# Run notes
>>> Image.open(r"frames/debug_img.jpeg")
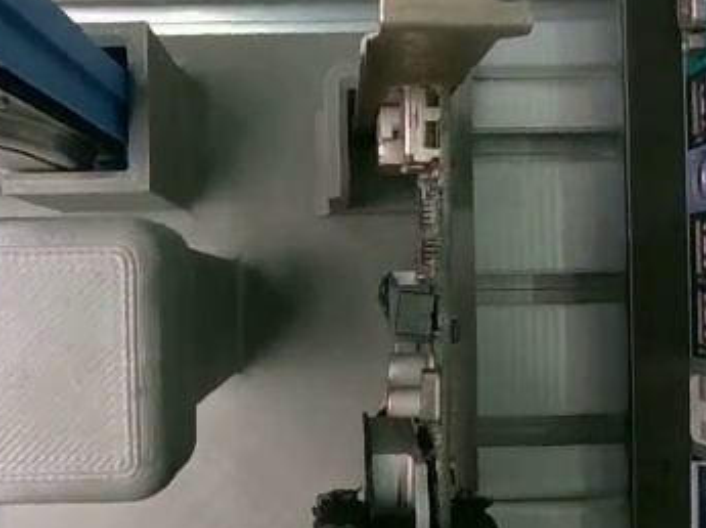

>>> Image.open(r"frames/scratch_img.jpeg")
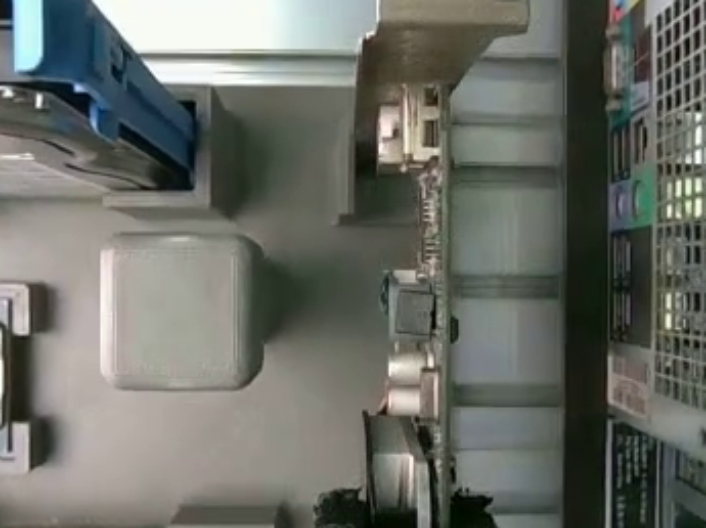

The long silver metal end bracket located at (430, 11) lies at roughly 12 cm from the camera.
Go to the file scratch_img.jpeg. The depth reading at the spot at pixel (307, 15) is 29 cm.
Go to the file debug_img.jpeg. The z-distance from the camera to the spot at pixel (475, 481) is 22 cm.
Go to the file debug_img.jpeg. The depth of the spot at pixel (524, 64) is 22 cm.
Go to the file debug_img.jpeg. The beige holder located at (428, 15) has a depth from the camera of 12 cm.
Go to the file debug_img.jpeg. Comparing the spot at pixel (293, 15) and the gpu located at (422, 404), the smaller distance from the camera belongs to the gpu located at (422, 404).
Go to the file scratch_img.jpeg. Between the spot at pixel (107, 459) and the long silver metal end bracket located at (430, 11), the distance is 22 cm.
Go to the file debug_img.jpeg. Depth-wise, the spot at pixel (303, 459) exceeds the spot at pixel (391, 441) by 7 cm.
